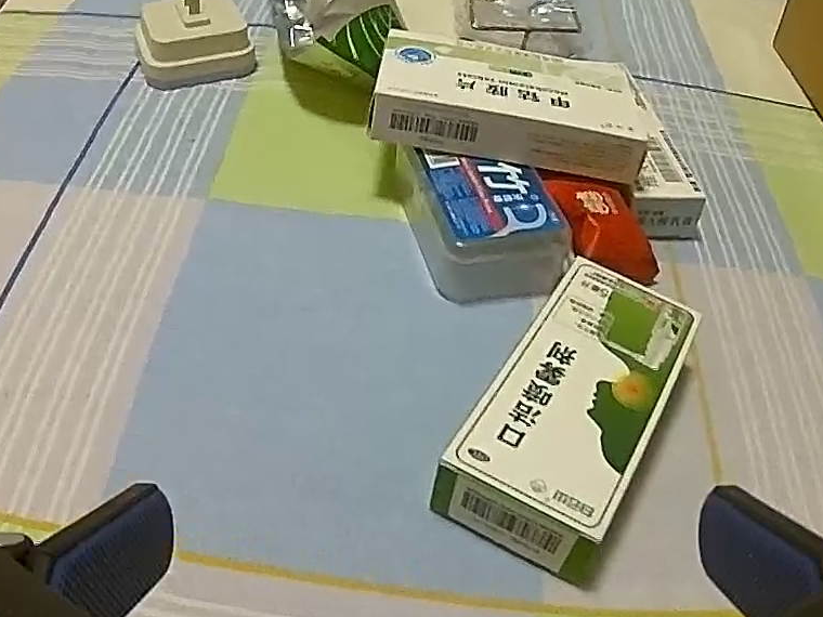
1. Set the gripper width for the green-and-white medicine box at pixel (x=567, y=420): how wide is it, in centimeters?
Roughly 5.5 centimeters.
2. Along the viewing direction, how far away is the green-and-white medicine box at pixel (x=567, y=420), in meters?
About 0.259 meters.
